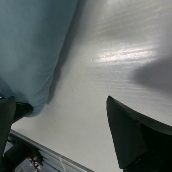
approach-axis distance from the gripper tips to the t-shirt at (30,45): 5 centimeters
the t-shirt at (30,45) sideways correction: 3 centimeters to the left
